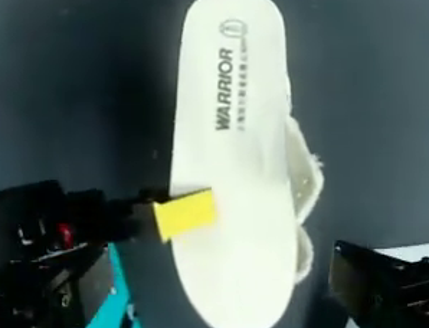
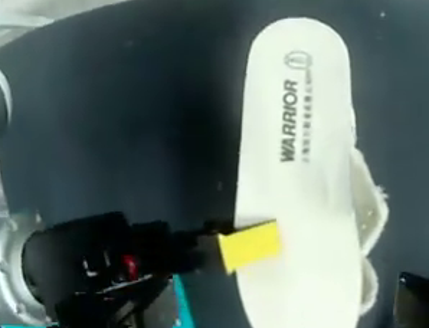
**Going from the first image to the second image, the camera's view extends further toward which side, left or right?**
Left.

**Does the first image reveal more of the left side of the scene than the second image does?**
No.

